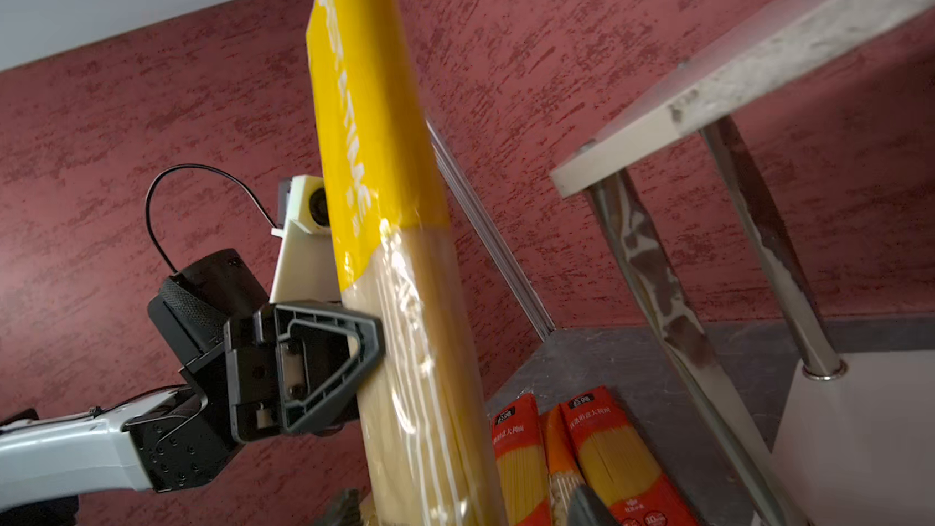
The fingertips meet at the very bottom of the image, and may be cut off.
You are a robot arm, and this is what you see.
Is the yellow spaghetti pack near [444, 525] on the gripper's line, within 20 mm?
Nope
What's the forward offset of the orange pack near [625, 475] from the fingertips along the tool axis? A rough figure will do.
230 mm
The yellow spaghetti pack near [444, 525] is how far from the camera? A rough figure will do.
126 mm
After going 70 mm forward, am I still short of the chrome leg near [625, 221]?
Yep
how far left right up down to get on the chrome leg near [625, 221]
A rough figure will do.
Right by 96 mm, then up by 29 mm
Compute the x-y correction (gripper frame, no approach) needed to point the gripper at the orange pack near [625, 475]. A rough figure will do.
Right by 193 mm, then down by 274 mm
